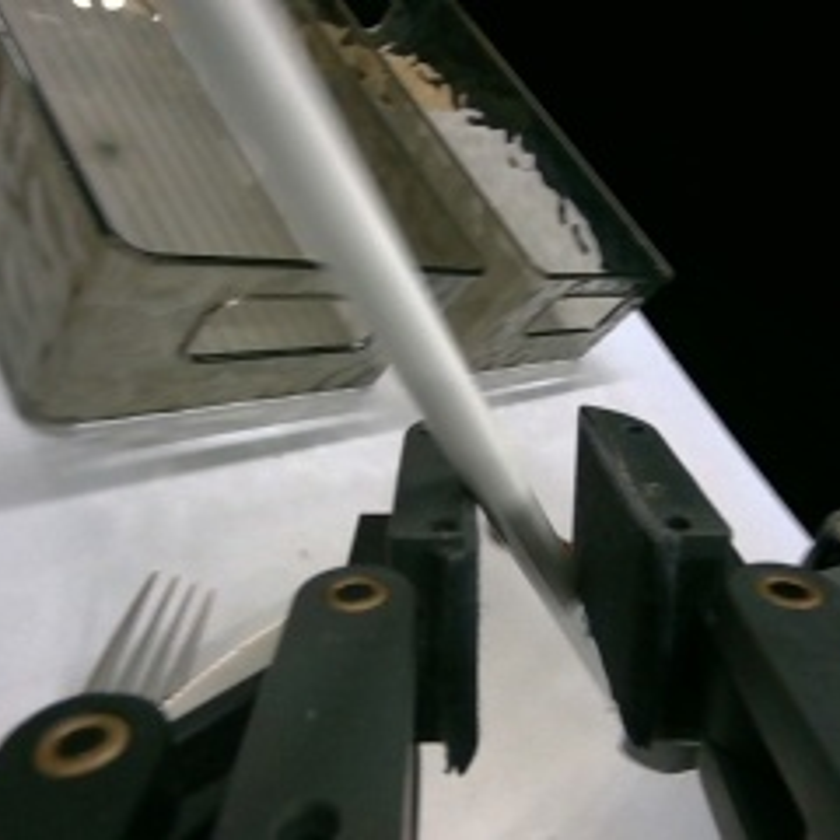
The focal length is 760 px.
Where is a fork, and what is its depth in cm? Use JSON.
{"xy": [145, 666], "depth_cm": 20.4}
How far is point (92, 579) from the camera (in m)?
0.21
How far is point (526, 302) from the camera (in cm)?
34.4
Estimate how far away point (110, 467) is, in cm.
23.2
